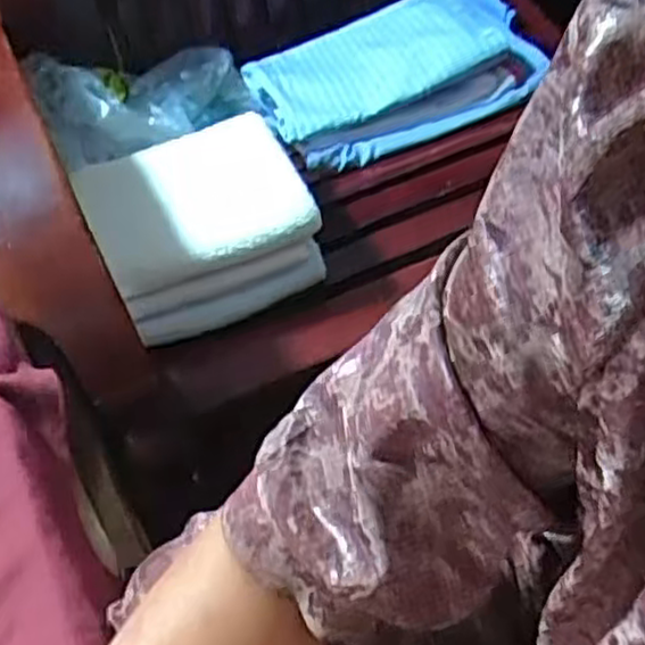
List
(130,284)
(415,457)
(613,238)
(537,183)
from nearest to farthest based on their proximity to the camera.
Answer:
(613,238), (537,183), (415,457), (130,284)

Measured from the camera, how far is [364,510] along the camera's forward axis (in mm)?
320

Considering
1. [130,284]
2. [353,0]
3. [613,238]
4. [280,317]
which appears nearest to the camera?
[613,238]

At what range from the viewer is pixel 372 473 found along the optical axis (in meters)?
0.313

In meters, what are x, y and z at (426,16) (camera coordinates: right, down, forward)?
(0.116, -0.342, 0.971)

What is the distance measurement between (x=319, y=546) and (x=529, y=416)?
0.342 ft

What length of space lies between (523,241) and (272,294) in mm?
470

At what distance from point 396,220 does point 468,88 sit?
183 millimetres

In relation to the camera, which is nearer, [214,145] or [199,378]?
[199,378]

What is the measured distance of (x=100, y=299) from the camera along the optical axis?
0.542 meters

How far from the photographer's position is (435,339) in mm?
297

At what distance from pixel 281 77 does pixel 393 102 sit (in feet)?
0.482

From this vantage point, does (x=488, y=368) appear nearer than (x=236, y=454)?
Yes

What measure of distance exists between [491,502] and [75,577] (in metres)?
0.304

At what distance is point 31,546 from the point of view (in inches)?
19.98

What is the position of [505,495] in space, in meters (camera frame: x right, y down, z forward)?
(0.066, 0.062, 0.301)

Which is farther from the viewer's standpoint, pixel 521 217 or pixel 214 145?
pixel 214 145

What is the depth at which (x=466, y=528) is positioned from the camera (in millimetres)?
317

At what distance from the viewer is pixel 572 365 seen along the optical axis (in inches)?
10.12

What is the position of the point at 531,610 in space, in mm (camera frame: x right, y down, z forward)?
(113, 155, 448)

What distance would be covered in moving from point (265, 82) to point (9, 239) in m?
0.504

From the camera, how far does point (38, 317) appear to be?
53.3 centimetres

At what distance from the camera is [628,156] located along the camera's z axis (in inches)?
8.99
